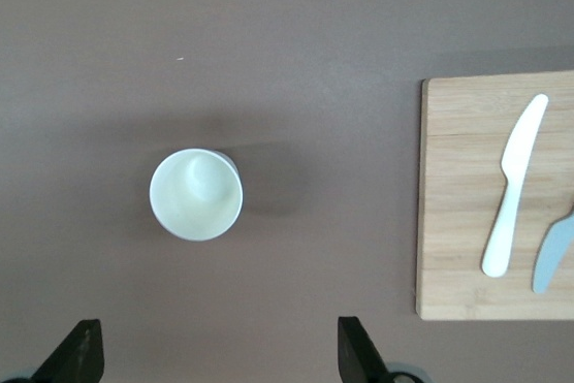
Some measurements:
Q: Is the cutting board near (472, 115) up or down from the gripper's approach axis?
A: up
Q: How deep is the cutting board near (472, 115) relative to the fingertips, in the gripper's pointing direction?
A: 207 millimeters
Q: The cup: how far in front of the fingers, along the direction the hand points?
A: 244 millimeters
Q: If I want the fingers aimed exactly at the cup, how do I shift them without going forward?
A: left 37 millimeters, then up 18 millimeters
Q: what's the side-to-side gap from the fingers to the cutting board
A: right 219 millimeters
